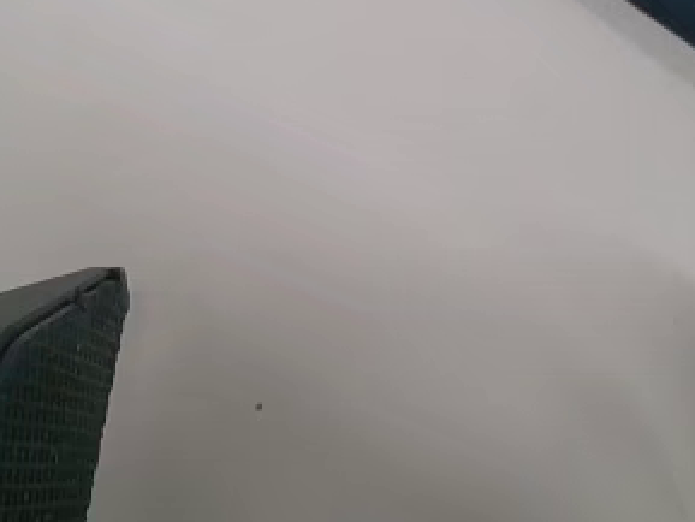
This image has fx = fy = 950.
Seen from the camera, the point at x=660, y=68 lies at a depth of 0.145m.
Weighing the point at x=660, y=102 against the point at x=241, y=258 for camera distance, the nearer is the point at x=241, y=258.
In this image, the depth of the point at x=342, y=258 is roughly 0.118m.
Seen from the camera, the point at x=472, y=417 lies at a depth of 0.108m.
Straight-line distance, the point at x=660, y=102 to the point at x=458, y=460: 0.068m.
